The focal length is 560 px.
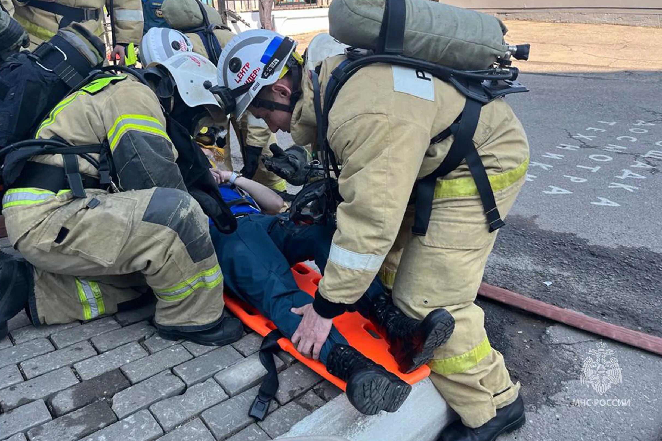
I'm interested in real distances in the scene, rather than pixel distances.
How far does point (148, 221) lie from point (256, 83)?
78 cm

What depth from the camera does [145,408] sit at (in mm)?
2174

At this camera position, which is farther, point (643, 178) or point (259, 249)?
point (643, 178)

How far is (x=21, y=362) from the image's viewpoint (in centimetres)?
241

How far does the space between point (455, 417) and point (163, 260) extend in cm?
144

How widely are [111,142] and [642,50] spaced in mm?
12723

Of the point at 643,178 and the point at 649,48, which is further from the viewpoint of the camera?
the point at 649,48

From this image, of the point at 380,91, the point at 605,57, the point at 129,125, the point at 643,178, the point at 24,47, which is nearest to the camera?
the point at 380,91

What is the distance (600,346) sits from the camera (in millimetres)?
2798

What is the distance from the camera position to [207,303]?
263 centimetres

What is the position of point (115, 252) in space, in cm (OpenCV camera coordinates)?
(-93, 14, 241)

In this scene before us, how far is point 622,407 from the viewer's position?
2429 mm

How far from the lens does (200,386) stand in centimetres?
232

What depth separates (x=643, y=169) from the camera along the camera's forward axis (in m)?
5.29

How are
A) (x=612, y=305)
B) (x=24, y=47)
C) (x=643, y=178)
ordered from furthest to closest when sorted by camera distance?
(x=643, y=178)
(x=24, y=47)
(x=612, y=305)

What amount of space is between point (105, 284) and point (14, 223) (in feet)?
1.72

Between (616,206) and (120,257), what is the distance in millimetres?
3807

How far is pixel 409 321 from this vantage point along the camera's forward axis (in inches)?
90.5

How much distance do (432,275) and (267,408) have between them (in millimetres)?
844

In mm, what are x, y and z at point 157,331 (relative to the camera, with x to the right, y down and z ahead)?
(-845, 538, 2716)

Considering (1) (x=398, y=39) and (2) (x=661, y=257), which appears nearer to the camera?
(1) (x=398, y=39)

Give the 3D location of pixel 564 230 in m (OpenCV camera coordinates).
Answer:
(1.71, 0.07, 4.13)

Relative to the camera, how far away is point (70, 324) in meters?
2.72
